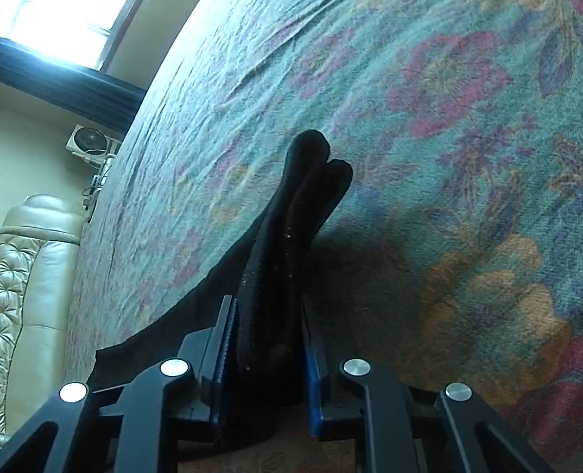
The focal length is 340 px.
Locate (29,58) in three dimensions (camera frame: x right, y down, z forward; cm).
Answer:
(-220.4, -149.9, 188.1)

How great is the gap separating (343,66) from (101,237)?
3.426 ft

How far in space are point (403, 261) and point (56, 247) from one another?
1918 mm

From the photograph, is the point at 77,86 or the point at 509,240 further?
the point at 77,86

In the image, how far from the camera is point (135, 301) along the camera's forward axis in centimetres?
46.8

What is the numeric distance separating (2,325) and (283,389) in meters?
1.727

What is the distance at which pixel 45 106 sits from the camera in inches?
90.71

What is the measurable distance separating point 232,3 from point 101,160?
2.206 metres

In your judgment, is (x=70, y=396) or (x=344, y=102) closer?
(x=70, y=396)

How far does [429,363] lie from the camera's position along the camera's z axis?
146 millimetres

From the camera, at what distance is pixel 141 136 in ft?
3.071

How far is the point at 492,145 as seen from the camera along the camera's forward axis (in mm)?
144

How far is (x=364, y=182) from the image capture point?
20.9 centimetres

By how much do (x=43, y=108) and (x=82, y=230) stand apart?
67.58 inches

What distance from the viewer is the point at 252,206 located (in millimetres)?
295

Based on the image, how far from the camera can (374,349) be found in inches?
6.77

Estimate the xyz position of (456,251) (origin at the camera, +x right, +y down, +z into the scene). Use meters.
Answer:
(0.081, 0.008, 0.150)

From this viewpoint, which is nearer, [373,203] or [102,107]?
[373,203]

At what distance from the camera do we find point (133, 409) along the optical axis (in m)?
0.061

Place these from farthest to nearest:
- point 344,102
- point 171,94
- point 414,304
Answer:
point 171,94
point 344,102
point 414,304

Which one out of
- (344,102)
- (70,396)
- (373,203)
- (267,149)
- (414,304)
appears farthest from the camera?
(267,149)

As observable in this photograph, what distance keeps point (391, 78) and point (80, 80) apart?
2983 millimetres

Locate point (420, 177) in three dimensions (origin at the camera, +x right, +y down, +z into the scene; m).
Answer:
(0.073, -0.032, 0.177)
